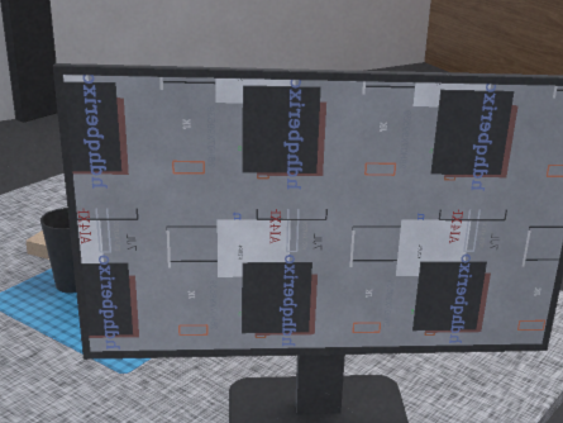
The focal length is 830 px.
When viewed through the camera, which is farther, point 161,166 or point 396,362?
point 396,362

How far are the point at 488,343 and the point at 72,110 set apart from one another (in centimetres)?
53.6

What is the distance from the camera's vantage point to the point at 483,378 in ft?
3.61

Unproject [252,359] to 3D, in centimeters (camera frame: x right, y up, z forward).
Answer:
(-4.0, -20.2, 113.2)

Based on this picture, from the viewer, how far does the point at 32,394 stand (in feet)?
3.46

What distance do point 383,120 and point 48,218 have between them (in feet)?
2.06

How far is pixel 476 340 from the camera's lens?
3.169ft

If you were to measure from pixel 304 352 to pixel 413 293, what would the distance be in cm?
14.5

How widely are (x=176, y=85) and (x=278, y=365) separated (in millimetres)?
459

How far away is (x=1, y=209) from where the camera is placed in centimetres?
153.2

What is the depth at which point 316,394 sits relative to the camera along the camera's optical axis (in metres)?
1.00

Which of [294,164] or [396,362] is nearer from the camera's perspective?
[294,164]

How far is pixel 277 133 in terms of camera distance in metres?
0.84

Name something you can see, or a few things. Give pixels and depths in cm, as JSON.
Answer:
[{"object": "monitor", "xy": [319, 231], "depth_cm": 89.3}]

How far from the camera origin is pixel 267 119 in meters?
0.83

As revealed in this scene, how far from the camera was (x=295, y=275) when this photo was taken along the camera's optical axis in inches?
36.02

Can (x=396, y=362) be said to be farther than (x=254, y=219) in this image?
Yes

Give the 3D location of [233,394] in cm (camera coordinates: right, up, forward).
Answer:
(-6.1, -23.1, 104.6)
